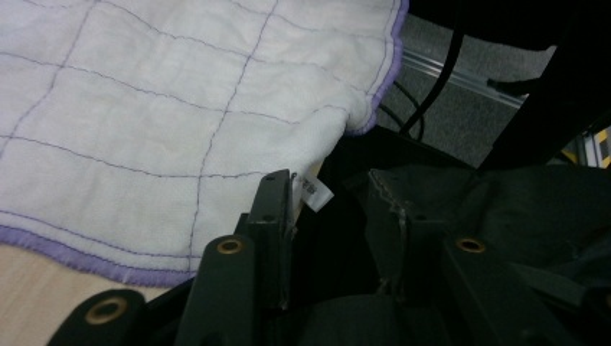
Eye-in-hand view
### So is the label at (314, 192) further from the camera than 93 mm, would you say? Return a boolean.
True

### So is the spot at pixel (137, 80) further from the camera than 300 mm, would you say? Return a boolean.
False

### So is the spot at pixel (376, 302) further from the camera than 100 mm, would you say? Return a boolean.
True

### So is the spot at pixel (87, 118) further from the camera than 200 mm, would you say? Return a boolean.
False

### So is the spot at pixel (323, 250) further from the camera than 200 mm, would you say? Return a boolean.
True

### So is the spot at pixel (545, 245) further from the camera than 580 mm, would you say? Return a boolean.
False

